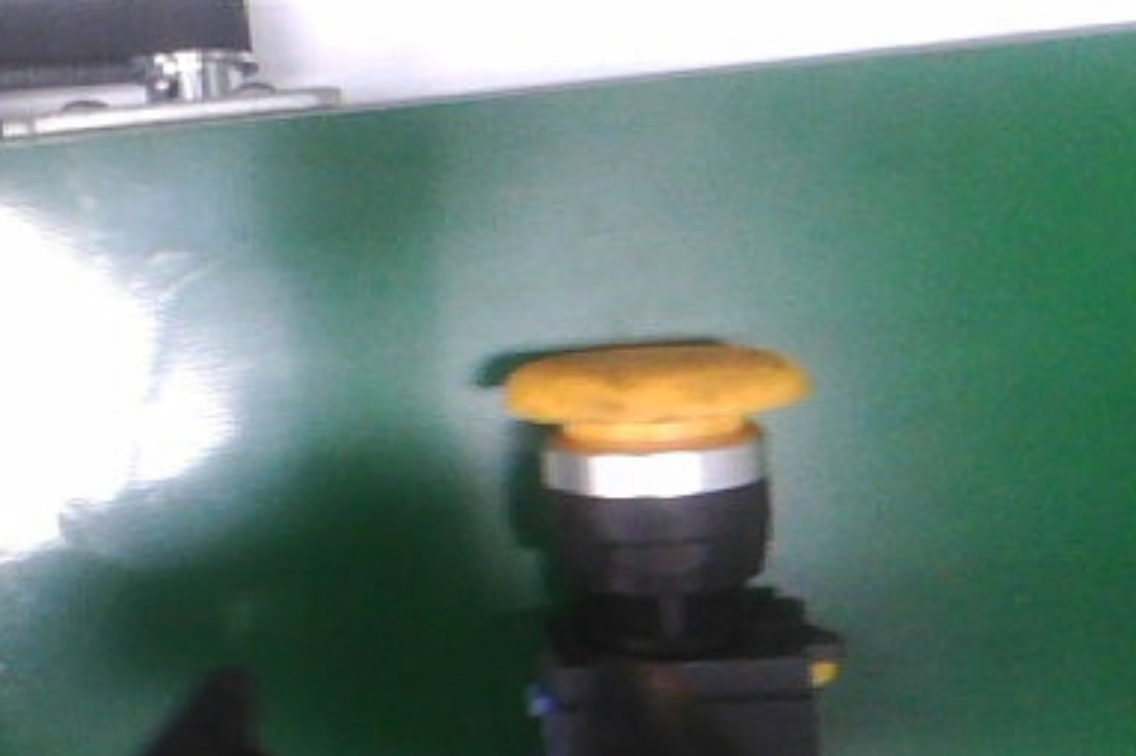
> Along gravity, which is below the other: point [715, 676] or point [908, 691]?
Point [908, 691].
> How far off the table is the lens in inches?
8 inches.
